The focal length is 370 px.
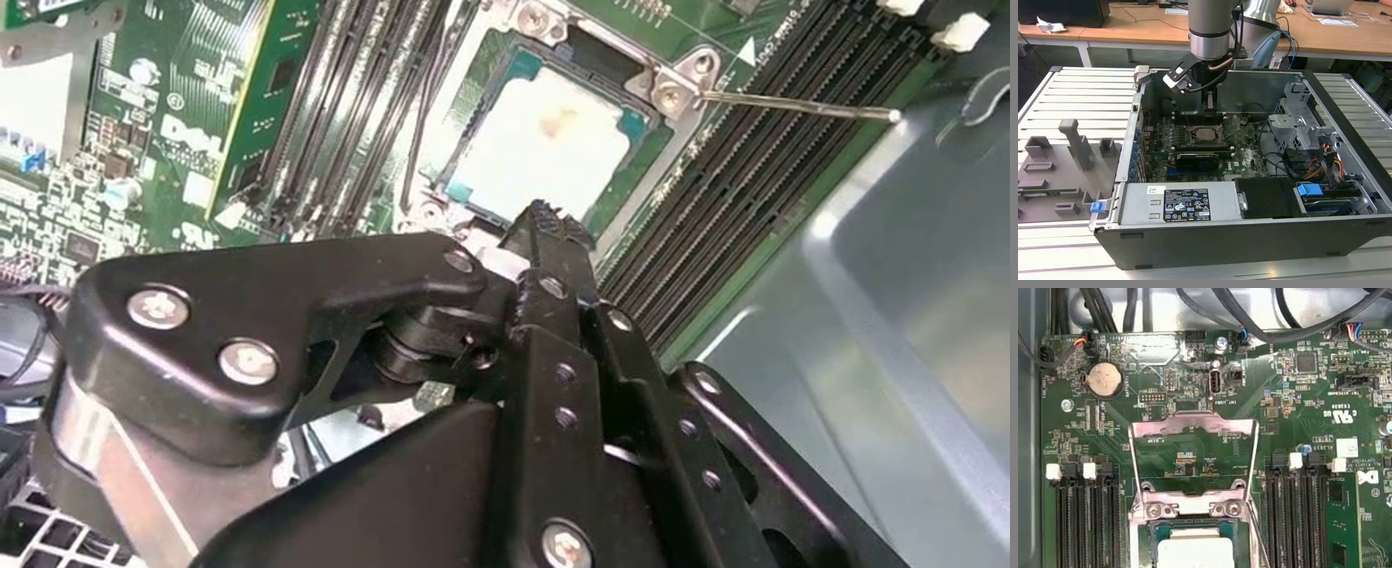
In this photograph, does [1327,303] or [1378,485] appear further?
[1327,303]

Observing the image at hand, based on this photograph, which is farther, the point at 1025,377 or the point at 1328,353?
the point at 1328,353

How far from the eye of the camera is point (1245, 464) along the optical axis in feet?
0.72

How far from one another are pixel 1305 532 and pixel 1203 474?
0.07m

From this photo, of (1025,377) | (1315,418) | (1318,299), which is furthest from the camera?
(1318,299)

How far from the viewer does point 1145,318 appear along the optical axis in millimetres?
242

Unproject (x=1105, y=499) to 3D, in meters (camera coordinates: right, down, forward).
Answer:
(-0.059, 0.042, 0.210)

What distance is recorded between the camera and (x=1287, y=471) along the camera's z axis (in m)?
0.21

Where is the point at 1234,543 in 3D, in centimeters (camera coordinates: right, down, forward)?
(1.7, 6.7, 20.8)

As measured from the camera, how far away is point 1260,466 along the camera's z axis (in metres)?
0.22

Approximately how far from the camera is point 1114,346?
22.3cm

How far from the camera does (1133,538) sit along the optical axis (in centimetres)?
20.9

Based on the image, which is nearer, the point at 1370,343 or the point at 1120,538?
the point at 1120,538

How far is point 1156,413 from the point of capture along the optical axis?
21.9cm

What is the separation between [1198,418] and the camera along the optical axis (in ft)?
0.71

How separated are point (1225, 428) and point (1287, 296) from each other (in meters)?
0.10

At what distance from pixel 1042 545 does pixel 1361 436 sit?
202 mm

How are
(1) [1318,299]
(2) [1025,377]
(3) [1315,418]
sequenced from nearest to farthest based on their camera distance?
(2) [1025,377], (3) [1315,418], (1) [1318,299]

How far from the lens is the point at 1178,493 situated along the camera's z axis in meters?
0.21

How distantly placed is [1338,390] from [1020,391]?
18.6 centimetres

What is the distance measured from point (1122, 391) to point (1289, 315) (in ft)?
0.37

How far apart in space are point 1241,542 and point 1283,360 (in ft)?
0.37

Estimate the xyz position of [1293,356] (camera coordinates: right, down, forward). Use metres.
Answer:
(0.054, -0.044, 0.229)
